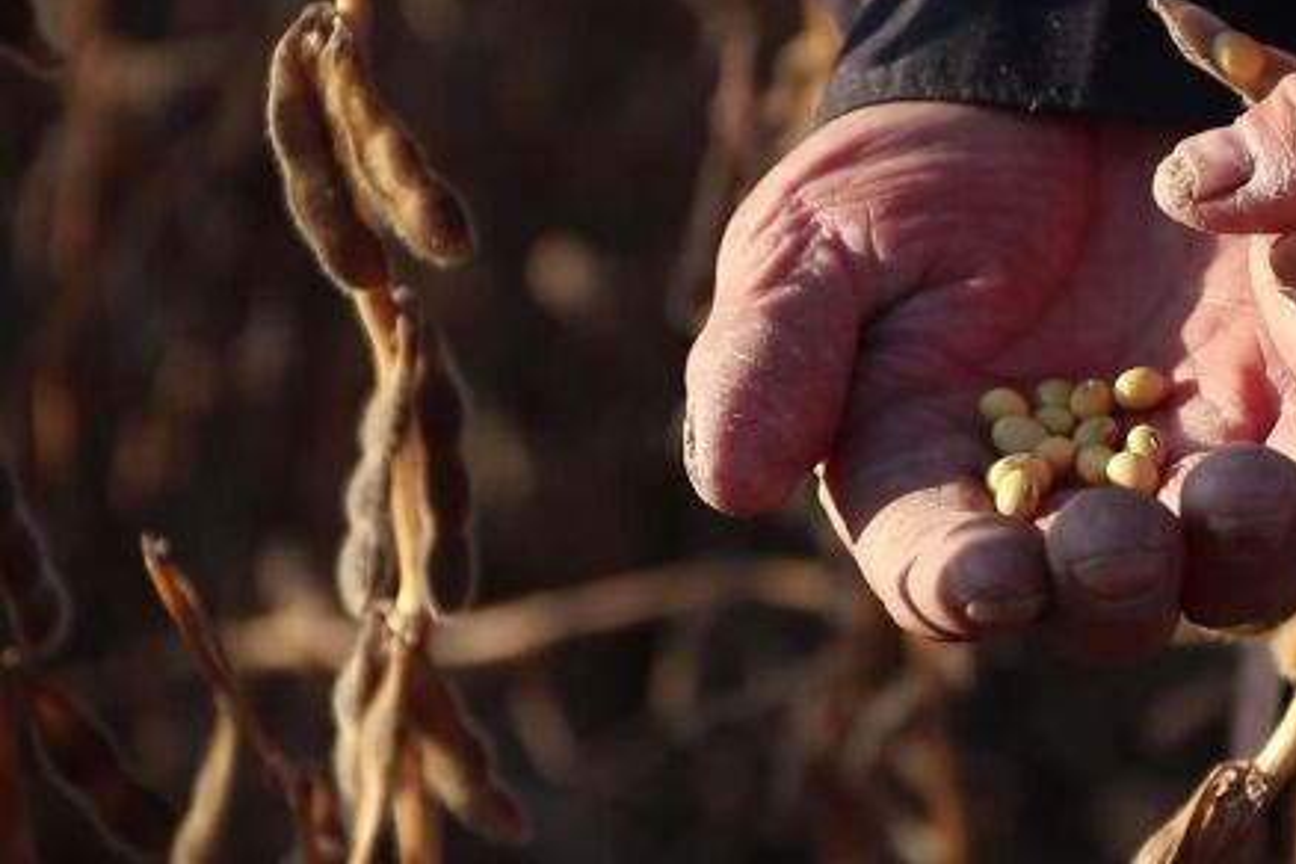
<question>Estimate how far from the lens the dried soybean pod at pixel 442,474 is. Round it.</question>
<answer>The dried soybean pod at pixel 442,474 appears at a camera distance of 0.62 m.</answer>
<question>How far is the pile of soybean seed from where the picture was taken? Round it.</question>
<answer>The pile of soybean seed is at a depth of 0.60 m.</answer>
<question>Distance from point 738,415 to the dried soybean pod at pixel 442,474? Round it.</question>
<answer>A straight line from the dried soybean pod at pixel 442,474 to point 738,415 would be 0.06 m long.</answer>
<question>distance camera point 903,75
Round it.</question>
<answer>Point 903,75 sits 0.63 m from the camera.</answer>
<question>Report the depth value at point 738,415. Round it.</question>
<answer>Measured from the camera, point 738,415 is 0.58 m away.</answer>
<question>Report the depth value at point 983,232. Round it.</question>
<answer>In camera coordinates, point 983,232 has a depth of 0.62 m.</answer>
<question>What's the spatial distance between point 983,232 and the pile of soybean seed at pixel 1072,436? Round it.</question>
<answer>The 3D distance between point 983,232 and the pile of soybean seed at pixel 1072,436 comes to 0.04 m.</answer>
<question>how far away is point 1116,297 from the camera in this shot
Round it.</question>
<answer>The camera is separated from point 1116,297 by 0.63 m.</answer>
